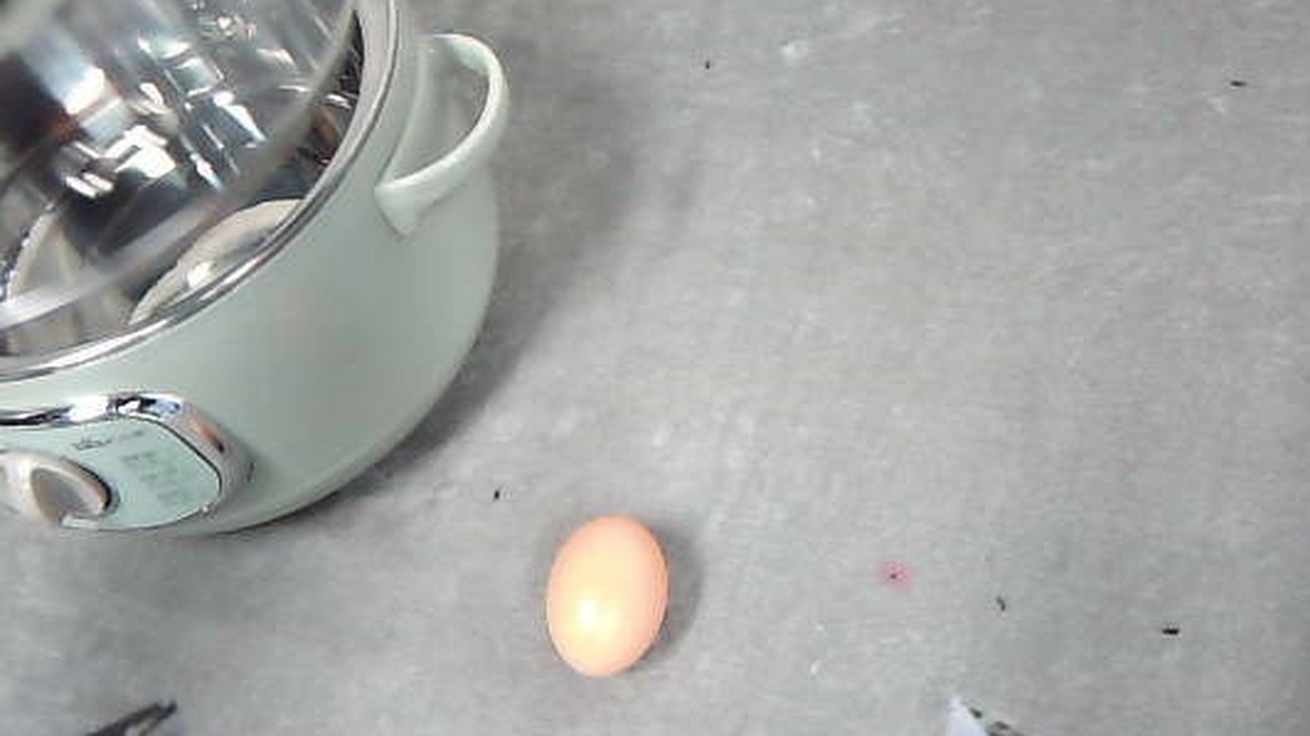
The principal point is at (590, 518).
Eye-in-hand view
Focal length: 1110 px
I need the 3D location of the pot handle in the camera's coordinate frame (x forward, y right, z up). What is it in cm?
Answer:
(36.8, -6.0, 10.7)
In the camera's frame, with x forward, y right, z up, what is the (x, y, z) position of the egg in cm?
Answer:
(37.9, 0.5, -2.6)
In cm, what is the displacement from the camera's optical center to the lid? Use the axes x forward, y right, z up.
Answer:
(46.3, -23.6, 14.2)
How many cm is the round knob from the camera along each axis? The axes are x forward, y right, z up; give signed x, y, z.
Answer:
(38.3, -18.4, 0.9)
